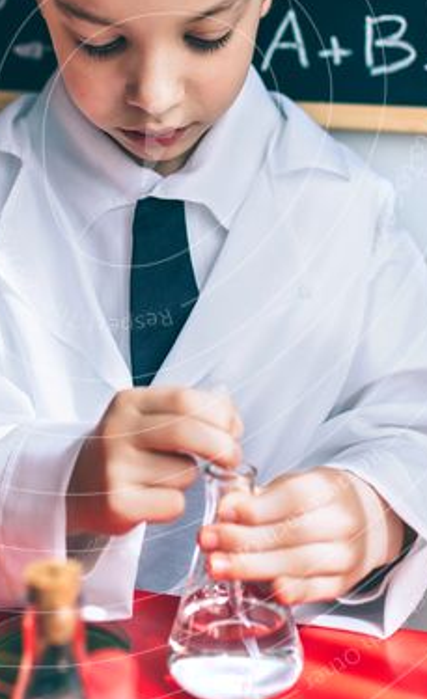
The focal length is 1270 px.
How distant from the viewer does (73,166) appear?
2.91 feet

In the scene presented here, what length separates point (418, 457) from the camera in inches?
32.3

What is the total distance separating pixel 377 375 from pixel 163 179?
199 mm

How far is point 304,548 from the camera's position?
2.36ft

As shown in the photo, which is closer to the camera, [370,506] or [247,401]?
[370,506]

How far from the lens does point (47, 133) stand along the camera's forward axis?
0.90 m

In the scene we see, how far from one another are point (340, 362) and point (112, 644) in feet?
1.06

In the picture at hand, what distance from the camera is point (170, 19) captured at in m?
0.73

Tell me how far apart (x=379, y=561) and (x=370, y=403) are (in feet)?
0.44

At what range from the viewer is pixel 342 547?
74cm

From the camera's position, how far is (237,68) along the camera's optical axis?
778 millimetres

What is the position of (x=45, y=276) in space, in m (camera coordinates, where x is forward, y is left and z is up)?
(0.88, 0.12, 0.05)

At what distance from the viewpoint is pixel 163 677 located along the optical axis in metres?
0.65

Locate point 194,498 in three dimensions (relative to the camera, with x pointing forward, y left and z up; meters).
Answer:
(0.90, 0.01, -0.10)

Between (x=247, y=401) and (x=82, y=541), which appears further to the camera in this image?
(x=247, y=401)

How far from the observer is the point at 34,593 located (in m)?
0.48

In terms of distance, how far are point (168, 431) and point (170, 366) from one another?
0.74ft

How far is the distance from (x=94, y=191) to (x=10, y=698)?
1.20 ft

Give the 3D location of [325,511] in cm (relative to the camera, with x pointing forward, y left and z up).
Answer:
(74, -6, -9)

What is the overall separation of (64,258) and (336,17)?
0.27 metres
